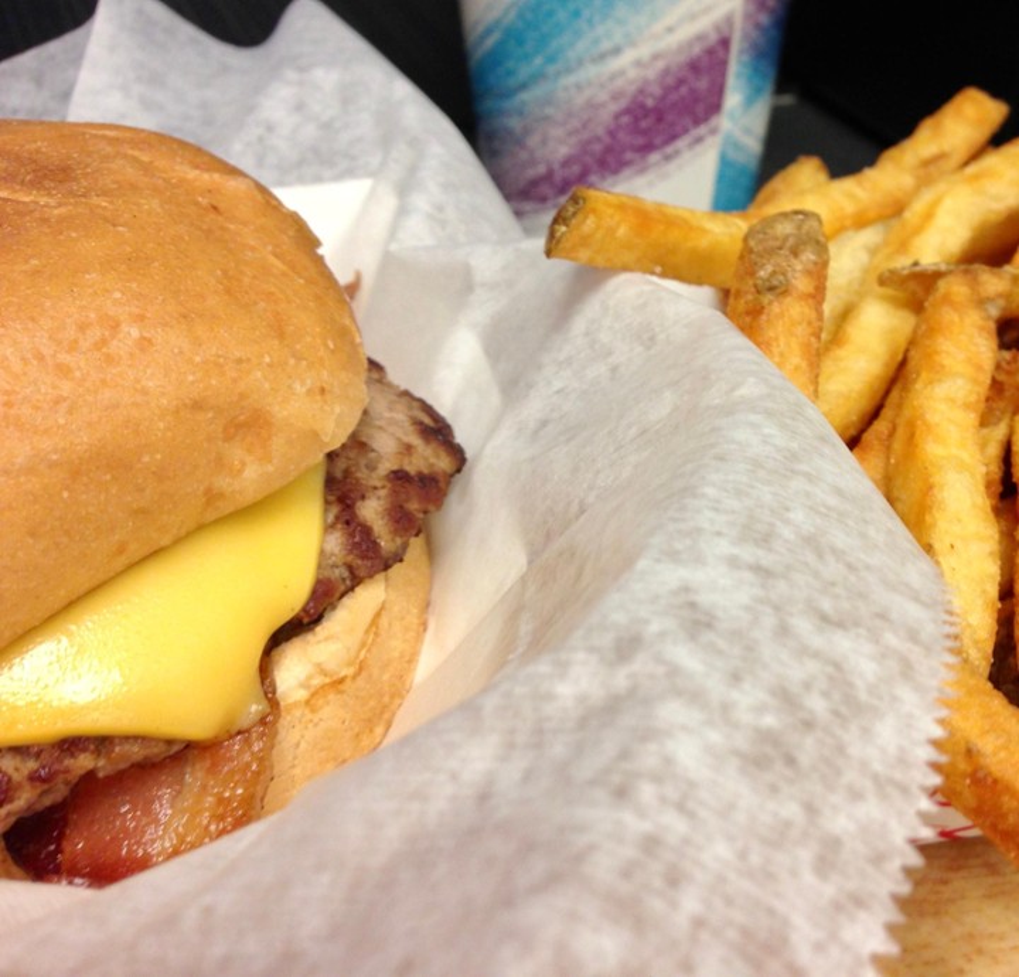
Q: Depth to the french fry near column 903, row 164, please.
A: approx. 298 millimeters
Q: Is the camera closer to pixel column 146, row 75 than to the toasted bun near column 348, row 676? True or false?
A: false
Q: Work out whether pixel column 760, row 776 or pixel column 6, row 475 is the more distant one.
A: pixel column 6, row 475
Q: How far is pixel column 16, row 550 from me, looking through this camera?
A: approx. 226 millimeters
